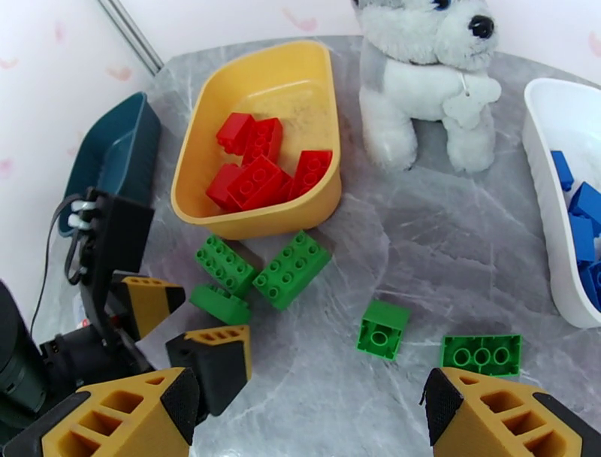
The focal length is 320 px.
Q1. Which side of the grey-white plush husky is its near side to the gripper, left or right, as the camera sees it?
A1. Left

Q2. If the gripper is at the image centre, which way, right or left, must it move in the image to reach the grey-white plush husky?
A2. Right

